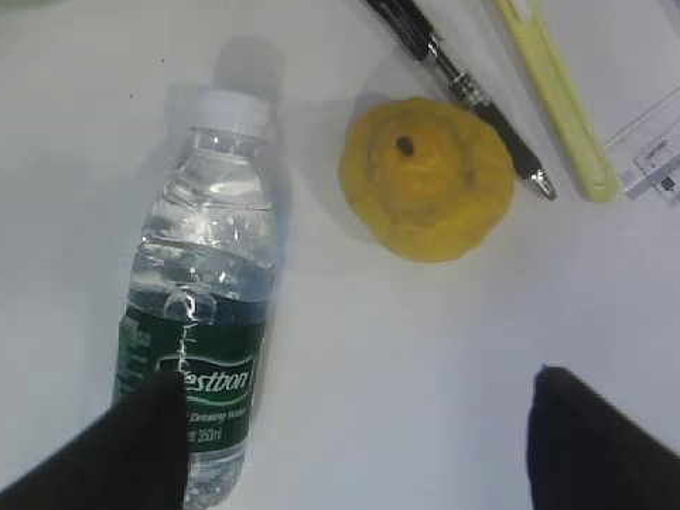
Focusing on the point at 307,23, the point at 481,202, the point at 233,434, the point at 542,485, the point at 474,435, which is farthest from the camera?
the point at 474,435

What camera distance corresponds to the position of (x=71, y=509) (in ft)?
0.253

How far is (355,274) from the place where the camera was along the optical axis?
1.094 ft

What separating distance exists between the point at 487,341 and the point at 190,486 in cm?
15.0

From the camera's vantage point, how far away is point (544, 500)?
0.112 m

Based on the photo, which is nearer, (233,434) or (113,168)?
(233,434)

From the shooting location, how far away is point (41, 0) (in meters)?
0.319

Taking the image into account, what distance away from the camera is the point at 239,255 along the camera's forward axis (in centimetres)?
28.4

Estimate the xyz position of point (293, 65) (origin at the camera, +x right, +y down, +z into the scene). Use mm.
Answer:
(-22, -88, 322)

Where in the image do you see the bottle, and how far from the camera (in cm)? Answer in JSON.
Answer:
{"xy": [200, 315], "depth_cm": 27.9}

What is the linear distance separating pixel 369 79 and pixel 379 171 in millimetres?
85

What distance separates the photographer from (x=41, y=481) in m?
0.084

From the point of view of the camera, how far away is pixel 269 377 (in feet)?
1.116

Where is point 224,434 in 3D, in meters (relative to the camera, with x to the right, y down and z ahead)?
(-0.048, 0.074, 0.292)

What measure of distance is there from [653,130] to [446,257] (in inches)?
4.87

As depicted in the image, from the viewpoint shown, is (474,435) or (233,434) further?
(474,435)

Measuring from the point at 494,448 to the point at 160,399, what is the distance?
27.1 centimetres

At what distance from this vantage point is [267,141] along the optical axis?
1.070 feet
